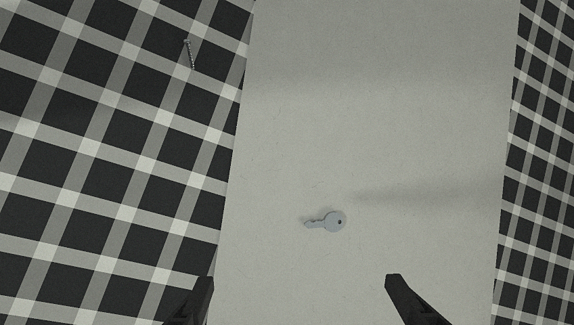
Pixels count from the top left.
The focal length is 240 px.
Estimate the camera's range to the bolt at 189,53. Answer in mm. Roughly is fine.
198 mm.

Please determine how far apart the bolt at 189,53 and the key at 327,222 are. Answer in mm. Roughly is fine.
190 mm.

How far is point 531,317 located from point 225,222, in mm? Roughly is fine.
395 mm.

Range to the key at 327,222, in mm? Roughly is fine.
226 mm.

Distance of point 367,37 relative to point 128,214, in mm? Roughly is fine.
271 mm.

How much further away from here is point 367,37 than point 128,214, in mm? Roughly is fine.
56 mm.

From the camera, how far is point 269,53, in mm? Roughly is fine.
218 mm.

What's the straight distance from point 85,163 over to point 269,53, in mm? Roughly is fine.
172 mm.

